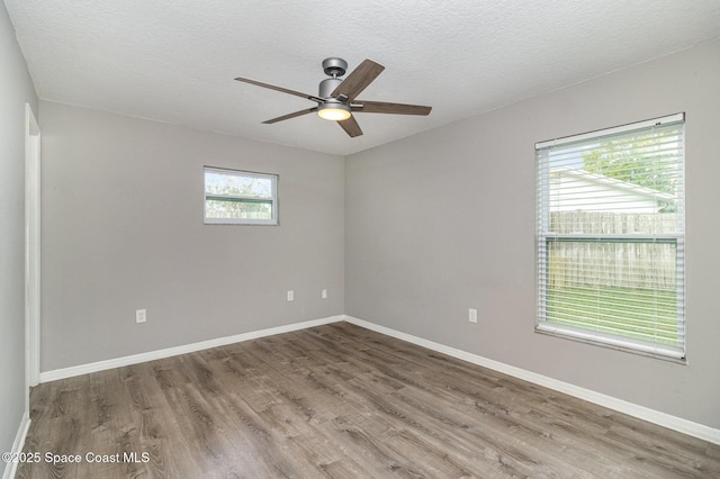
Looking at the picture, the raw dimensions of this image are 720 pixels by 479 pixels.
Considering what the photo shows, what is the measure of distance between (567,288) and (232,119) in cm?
355

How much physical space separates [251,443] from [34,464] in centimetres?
116

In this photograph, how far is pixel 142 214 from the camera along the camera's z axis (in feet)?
11.4

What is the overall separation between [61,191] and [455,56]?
11.6ft

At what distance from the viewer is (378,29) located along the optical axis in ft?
6.53

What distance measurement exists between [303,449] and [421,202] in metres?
2.79

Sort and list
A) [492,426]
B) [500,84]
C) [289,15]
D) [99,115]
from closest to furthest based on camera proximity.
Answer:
1. [289,15]
2. [492,426]
3. [500,84]
4. [99,115]

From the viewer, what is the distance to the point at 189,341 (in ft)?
12.3

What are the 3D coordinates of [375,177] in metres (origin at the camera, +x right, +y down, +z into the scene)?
(0.21, -0.85, 4.63)

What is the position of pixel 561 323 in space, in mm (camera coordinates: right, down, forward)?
(1703, 707, 2867)

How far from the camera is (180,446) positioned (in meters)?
2.08

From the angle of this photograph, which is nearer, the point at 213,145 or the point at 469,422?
the point at 469,422

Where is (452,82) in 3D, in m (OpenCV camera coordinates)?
(0.73, -1.24, 2.69)

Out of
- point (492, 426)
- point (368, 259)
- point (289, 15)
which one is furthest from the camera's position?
point (368, 259)

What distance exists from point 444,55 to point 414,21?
45cm

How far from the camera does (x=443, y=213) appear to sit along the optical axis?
12.3ft

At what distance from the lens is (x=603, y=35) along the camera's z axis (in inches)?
80.7

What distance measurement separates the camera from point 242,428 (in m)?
2.27

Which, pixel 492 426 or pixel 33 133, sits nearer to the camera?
pixel 492 426

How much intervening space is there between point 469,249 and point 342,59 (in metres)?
2.16

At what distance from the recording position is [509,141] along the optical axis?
3145mm

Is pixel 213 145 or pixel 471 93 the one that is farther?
pixel 213 145

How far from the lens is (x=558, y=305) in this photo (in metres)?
2.89
